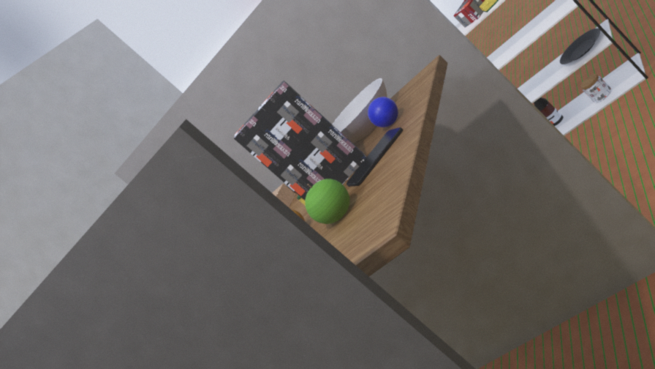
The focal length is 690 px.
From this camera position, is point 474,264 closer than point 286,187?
No

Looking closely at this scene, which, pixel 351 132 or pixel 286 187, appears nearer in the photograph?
pixel 351 132

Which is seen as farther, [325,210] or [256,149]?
[256,149]

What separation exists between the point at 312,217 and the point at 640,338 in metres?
1.083

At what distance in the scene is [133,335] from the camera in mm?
978

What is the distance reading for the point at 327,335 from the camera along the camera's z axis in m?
0.892

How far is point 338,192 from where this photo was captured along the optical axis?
1.211m

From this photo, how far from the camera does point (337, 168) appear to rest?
4.588 ft

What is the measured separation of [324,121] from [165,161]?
24.01 inches

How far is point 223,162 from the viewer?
788 millimetres

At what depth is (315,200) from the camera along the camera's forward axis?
47.59 inches

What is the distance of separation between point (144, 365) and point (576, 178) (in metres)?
1.283

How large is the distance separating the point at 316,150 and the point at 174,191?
1.944ft

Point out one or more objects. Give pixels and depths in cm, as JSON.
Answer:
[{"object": "bowl", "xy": [362, 120], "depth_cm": 148.6}, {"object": "box", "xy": [297, 142], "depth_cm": 138.0}, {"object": "ball", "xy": [383, 112], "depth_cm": 139.6}, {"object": "phone", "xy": [374, 157], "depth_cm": 132.1}]

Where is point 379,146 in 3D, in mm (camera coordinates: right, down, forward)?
(103, -74, 1349)

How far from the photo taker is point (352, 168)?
1401 mm

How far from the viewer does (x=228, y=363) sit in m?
0.964

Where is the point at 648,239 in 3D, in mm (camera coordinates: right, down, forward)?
(883, 150, 1886)
